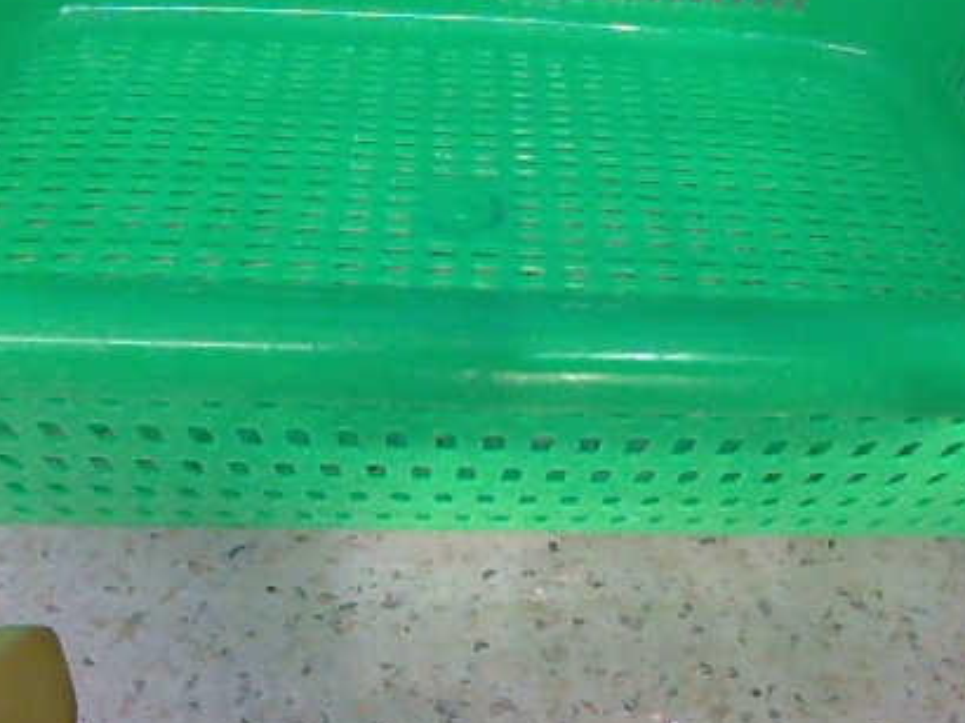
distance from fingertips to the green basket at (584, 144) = 20.7 cm.
